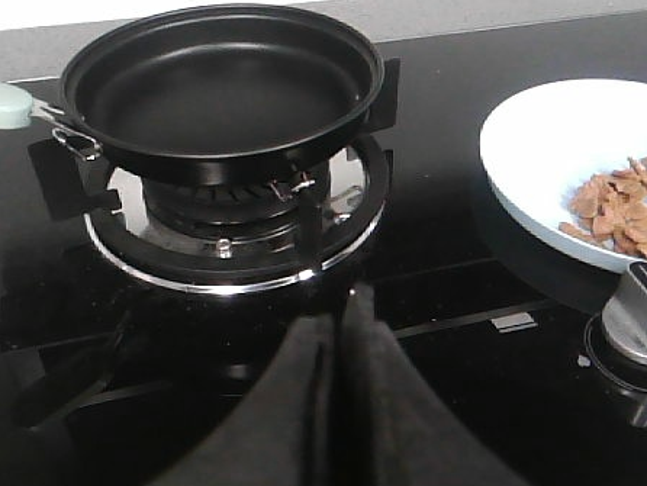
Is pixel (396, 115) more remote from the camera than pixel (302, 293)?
yes
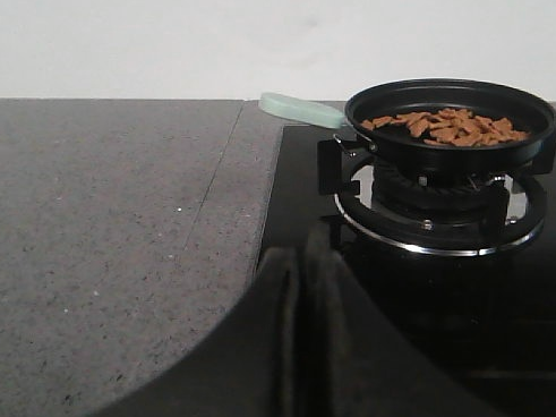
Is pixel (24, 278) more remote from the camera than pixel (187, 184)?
no
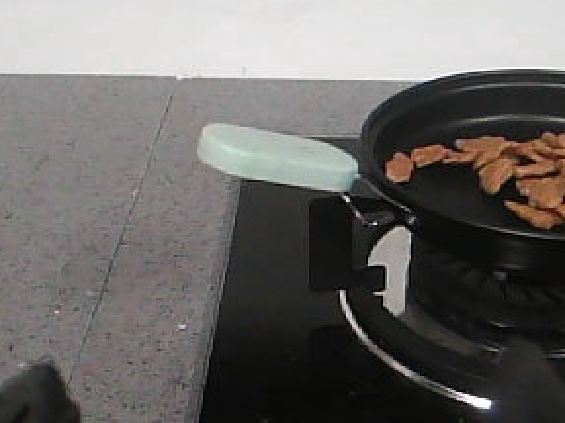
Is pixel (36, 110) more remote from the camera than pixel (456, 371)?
yes
